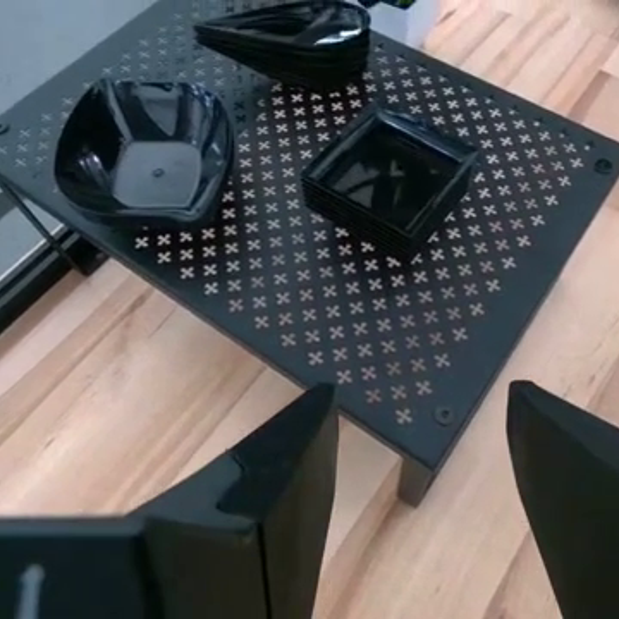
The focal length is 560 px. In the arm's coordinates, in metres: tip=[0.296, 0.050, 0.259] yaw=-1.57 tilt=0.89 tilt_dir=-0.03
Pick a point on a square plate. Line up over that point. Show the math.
Square plate: at (389, 172)
Going straight down, the gripper lands at: (380, 574)
Gap right in the picture: about 0.000 m
Gap up in the picture: about 0.160 m
Picture right, in the arm's axes = (cos(yaw), sin(yaw)) = (cos(-1.57), sin(-1.57)) = (0.001, -1.000)
Picture up, in the arm's axes = (-sin(yaw), cos(yaw)) = (1.000, 0.001)
Move = gap right * picture right + gap up * picture up = 0.000 * (0.001, -1.000) + 0.160 * (1.000, 0.001) = (0.160, 0.000) m
Target = tip + move = (0.296, 0.050) + (0.160, 0.000) = (0.456, 0.050) m
Distance to move = sqrt(0.160^2 + 0.000^2) = 0.160 m
Already lined up (within 0.02 m)? 0.160 >= 0.02, so no
